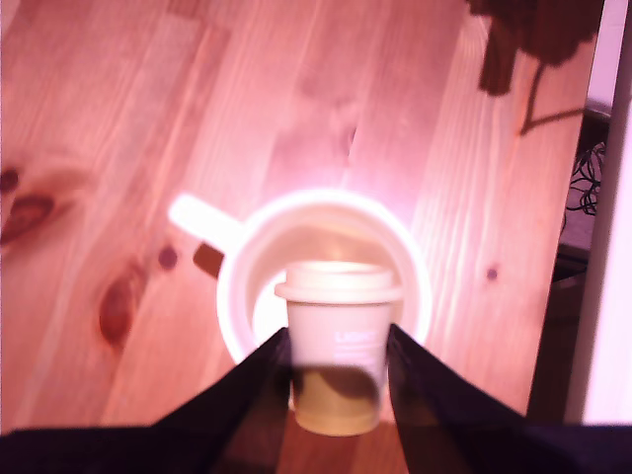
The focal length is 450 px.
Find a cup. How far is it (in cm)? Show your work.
Position in the image: (339, 300)
Edges: (339, 262), (339, 435)
Apparent size = 435 - 262 = 173 px
Physical size ~ 4.4 cm
Distance from the camera = focal length * physical size / apparent size = 450 * 4.4 / 173 = 11.4 cm
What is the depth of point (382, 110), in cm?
28.6
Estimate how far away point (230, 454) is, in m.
0.079
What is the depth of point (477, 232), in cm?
27.1
